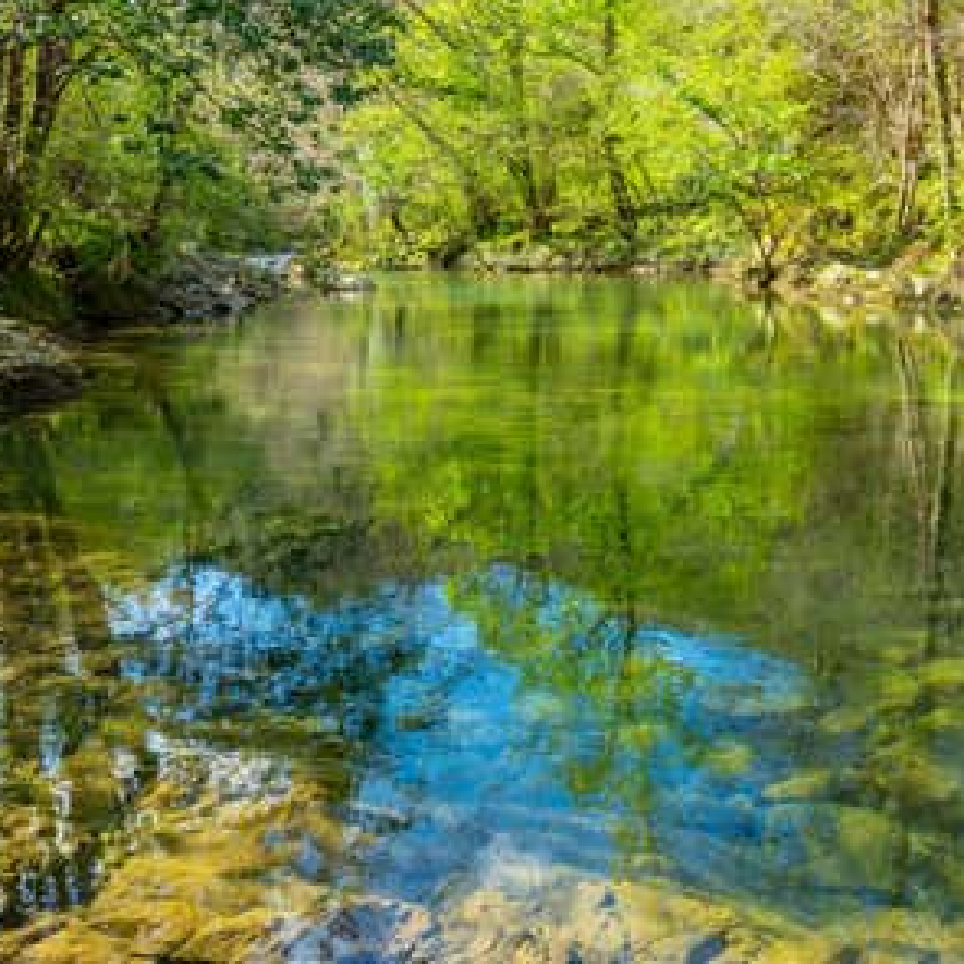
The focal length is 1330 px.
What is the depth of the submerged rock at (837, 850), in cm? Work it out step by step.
Edges: (776, 837), (904, 851)
True size ≈ 34.8 cm
Size in pixels = sqrt((904 - 776)^2 + (851 - 837)^2) = 129 px
Depth = focal length * true size / size in pixels = 1330 * 34.8 / 129 = 358.8 cm
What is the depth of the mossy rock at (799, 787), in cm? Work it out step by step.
Edges: (762, 791), (836, 781)
True size ≈ 22.2 cm
Size in pixels = sqrt((836 - 762)^2 + (791 - 781)^2) = 75 px
Depth = focal length * true size / size in pixels = 1330 * 22.2 / 75 = 393.7 cm
